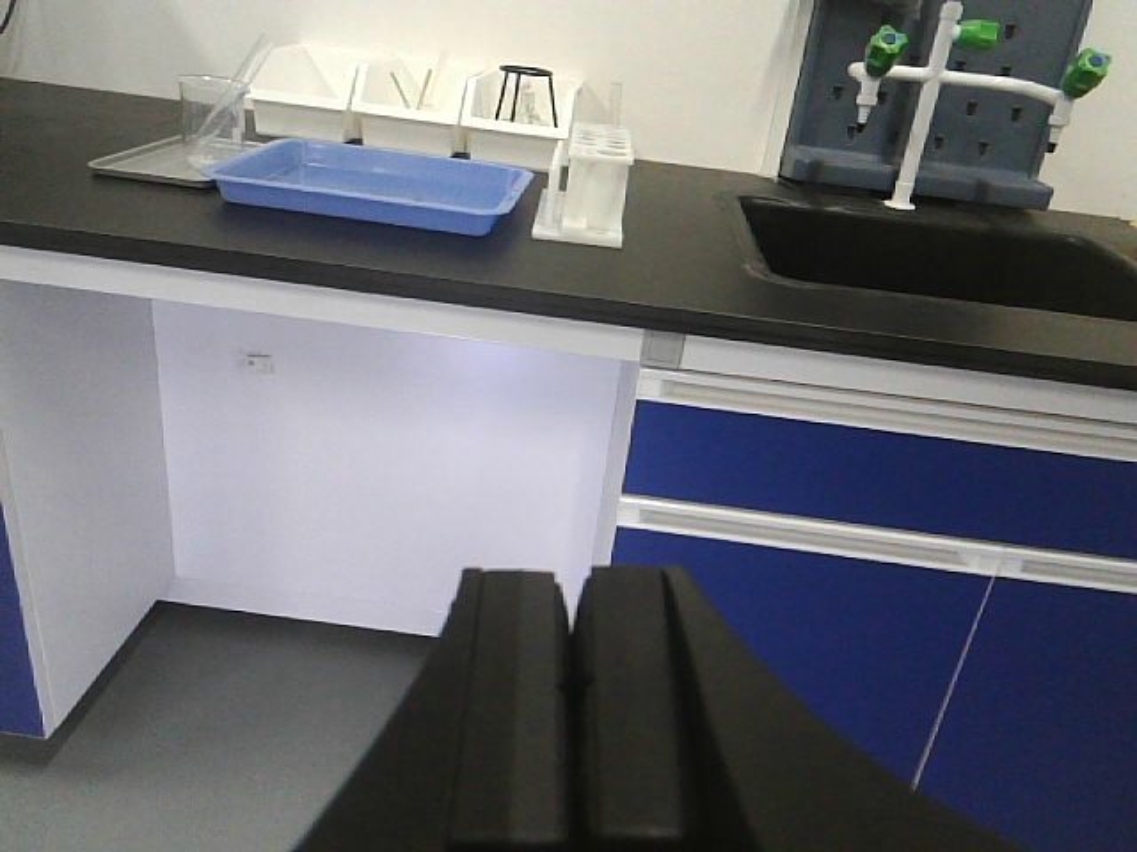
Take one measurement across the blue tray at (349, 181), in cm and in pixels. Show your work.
Real size ≈ 32.6 cm
Edge pixels: (220, 164), (514, 203)
Size in the image = √((514 − 220)² + (203 − 164)²) = 297 px
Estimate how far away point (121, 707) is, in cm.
127.1
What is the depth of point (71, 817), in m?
1.104
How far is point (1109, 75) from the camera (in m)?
1.351
